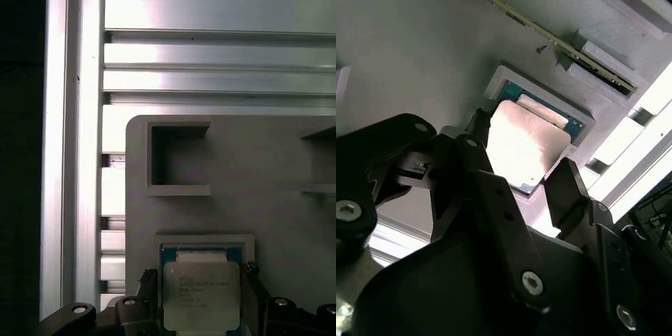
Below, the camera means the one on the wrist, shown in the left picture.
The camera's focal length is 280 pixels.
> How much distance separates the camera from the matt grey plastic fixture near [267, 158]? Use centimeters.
16.8 centimeters, roughly.
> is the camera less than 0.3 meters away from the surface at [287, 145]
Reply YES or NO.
YES.
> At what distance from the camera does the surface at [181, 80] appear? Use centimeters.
I'd say 17.9 centimeters.
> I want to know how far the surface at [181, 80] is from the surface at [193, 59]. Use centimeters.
Roughly 1.6 centimeters.
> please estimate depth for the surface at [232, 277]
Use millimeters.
It's about 147 millimeters away.
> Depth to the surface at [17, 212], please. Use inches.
It's about 40.6 inches away.
